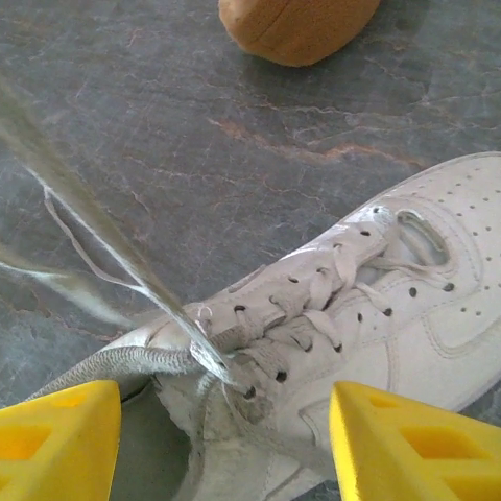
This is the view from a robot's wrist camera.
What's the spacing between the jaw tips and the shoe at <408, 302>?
0.094 meters
